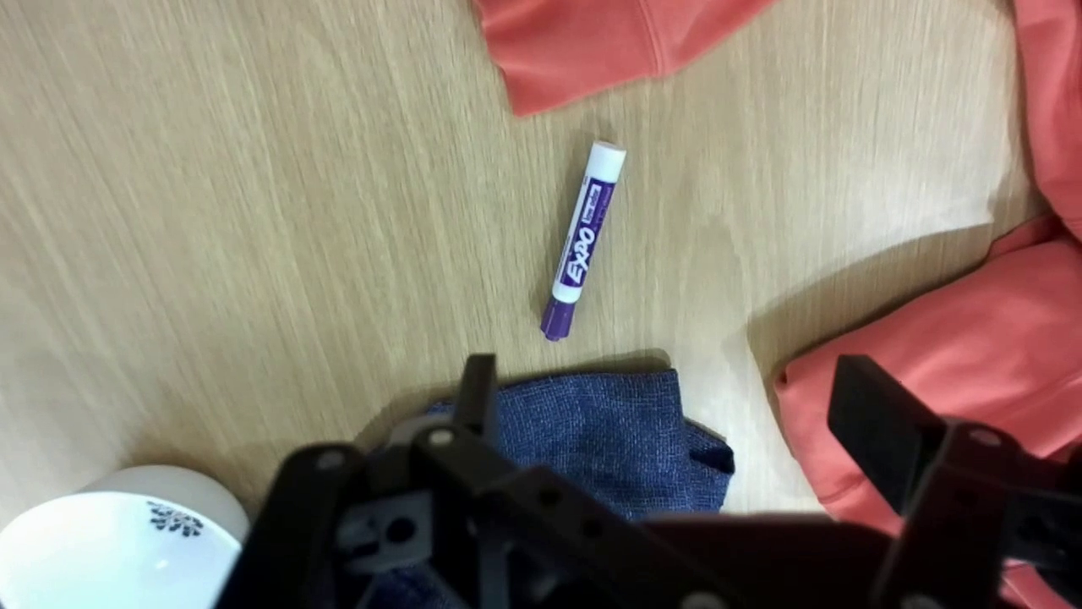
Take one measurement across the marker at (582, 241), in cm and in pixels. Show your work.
Actual size ≈ 11.7 cm
Edges: (554, 341), (610, 143)
Apparent size = √((610 − 554)² + (341 − 143)²) = 206 px
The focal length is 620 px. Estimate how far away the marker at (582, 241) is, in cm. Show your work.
Distance = focal length × actual size ÷ apparent size = 620 × 11.7 ÷ 206 = 35.2 cm
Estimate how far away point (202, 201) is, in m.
0.332
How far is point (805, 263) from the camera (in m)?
0.378
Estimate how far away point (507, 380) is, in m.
0.396
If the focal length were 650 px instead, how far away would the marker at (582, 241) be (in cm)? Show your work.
Distance = focal length × actual size ÷ apparent size = 650 × 11.7 ÷ 206 = 36.9 cm
